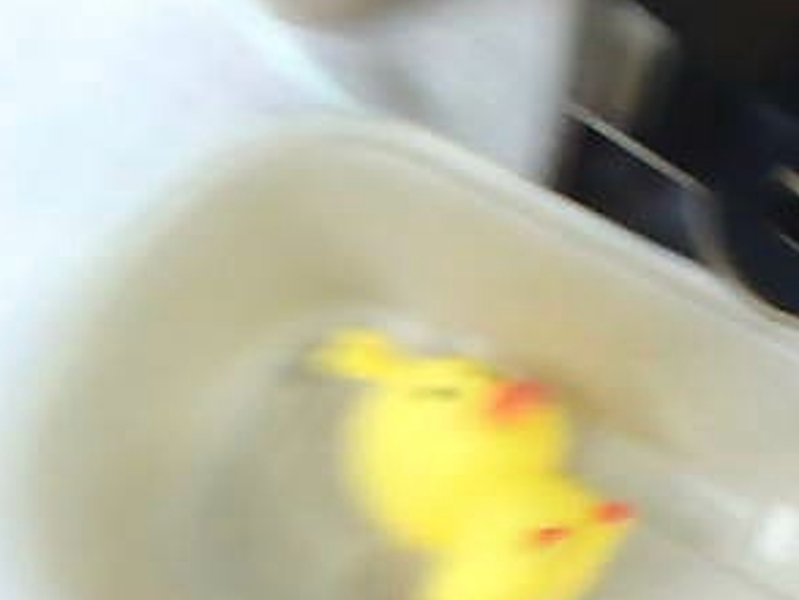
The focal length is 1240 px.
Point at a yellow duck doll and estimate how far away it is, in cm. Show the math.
Location: (454, 445)
Endpoints: (375, 524), (556, 403)
Apparent size = sqrt((556 - 375)**2 + (524 - 403)**2) = 218 px
Actual size ~ 3.9 cm
Distance = focal length * actual size / apparent size = 1240 * 3.9 / 218 = 22.2 cm
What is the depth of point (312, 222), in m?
0.23
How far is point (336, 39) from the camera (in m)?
0.30
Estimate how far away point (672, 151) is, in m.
0.22
